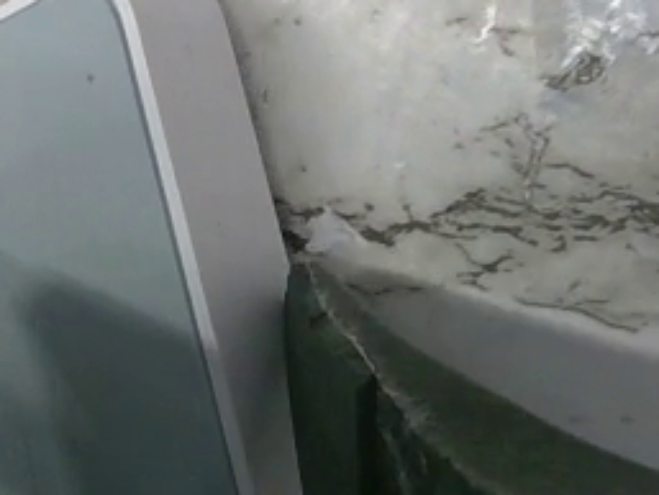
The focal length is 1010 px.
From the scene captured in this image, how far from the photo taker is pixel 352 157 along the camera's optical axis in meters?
0.156

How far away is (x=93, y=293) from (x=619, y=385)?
73 millimetres

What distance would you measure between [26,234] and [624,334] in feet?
0.285

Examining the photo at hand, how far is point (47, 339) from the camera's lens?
15.5 centimetres

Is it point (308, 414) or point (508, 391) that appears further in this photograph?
point (508, 391)

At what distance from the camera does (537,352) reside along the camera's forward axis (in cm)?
14.6

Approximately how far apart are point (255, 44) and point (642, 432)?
0.261ft

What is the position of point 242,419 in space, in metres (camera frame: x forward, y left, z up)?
(0.141, 0.012, -0.024)

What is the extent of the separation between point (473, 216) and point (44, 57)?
67 millimetres

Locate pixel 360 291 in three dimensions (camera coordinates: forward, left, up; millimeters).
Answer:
(157, -4, -6)

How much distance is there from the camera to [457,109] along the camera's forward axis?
14.8 centimetres

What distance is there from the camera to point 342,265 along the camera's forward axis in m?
0.159

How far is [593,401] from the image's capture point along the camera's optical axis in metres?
0.143

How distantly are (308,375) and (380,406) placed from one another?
0.030 m

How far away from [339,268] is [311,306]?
1.23 inches

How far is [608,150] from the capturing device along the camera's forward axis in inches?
5.46

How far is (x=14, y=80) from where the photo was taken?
0.497 feet

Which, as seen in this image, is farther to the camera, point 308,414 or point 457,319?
point 457,319

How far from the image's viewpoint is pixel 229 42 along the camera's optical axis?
0.519 ft

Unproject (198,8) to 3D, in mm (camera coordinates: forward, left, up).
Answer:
(153, 20, 37)

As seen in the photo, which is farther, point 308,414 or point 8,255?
point 8,255
